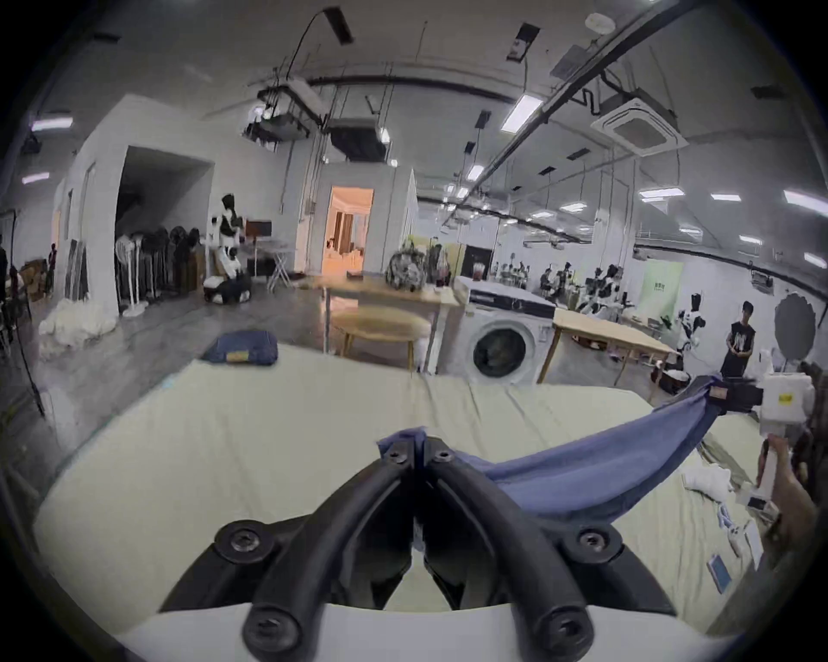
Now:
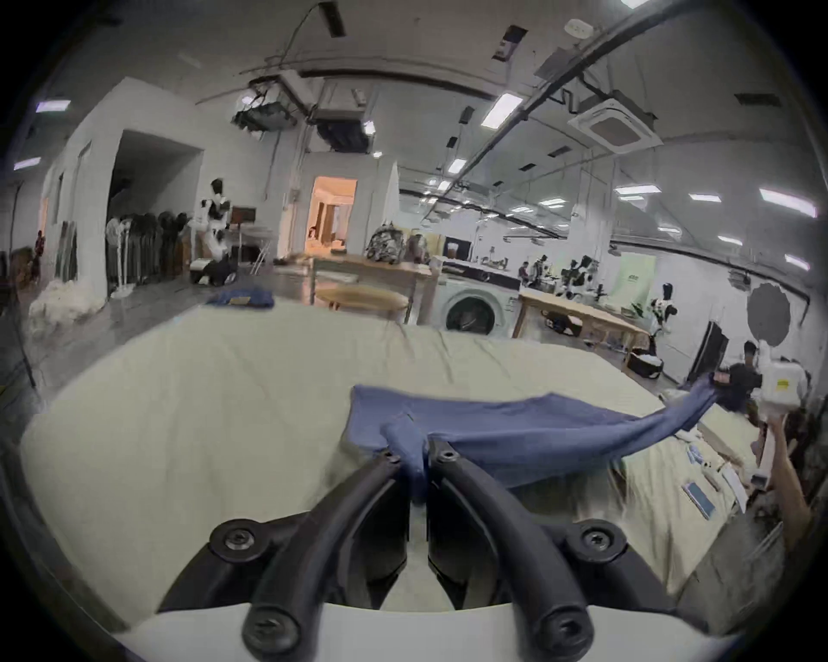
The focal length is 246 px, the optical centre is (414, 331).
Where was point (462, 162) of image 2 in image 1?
[481, 168]
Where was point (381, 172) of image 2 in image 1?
[398, 180]
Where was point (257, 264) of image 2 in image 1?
[273, 278]
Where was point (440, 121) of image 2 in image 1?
[457, 126]
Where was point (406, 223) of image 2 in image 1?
[425, 231]
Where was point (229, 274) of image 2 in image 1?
[243, 292]
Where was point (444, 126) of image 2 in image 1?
[461, 132]
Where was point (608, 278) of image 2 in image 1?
[633, 286]
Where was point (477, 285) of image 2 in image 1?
[507, 316]
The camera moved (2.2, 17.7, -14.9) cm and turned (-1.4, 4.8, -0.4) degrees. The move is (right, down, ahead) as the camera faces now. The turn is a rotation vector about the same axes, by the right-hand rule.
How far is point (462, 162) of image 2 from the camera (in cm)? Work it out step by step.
Same point in image 1: (481, 168)
Lens distortion: too large to triangulate
Depth ≈ 575.0 cm
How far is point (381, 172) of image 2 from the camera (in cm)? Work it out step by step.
Same point in image 1: (398, 180)
Lens distortion: too large to triangulate
Depth ≈ 543.9 cm
